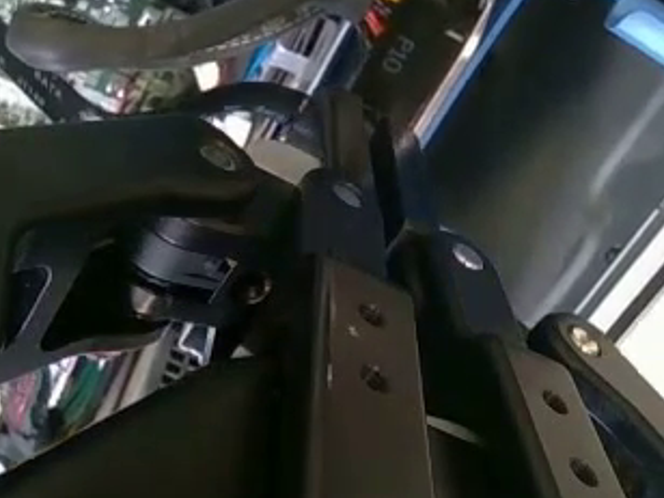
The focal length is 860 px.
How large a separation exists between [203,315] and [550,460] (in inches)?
1.87

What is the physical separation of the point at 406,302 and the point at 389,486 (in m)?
0.030

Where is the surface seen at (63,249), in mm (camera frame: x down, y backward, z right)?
(0, -92, -29)

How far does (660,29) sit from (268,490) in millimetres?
110

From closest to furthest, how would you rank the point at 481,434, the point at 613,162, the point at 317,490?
1. the point at 317,490
2. the point at 481,434
3. the point at 613,162

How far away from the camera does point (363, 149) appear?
0.459 ft

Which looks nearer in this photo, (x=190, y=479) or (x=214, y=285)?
(x=190, y=479)

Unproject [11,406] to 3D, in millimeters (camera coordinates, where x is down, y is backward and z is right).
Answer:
(52, -289, -107)

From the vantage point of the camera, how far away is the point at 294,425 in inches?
3.12

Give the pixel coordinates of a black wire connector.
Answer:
[382,22]

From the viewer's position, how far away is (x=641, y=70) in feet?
0.621

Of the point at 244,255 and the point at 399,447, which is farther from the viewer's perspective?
the point at 244,255

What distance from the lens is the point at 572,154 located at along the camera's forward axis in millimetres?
208

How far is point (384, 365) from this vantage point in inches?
3.49

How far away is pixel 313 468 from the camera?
72 mm

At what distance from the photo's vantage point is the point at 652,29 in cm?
14.5

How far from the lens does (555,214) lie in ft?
0.675

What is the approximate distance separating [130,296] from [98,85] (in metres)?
0.212
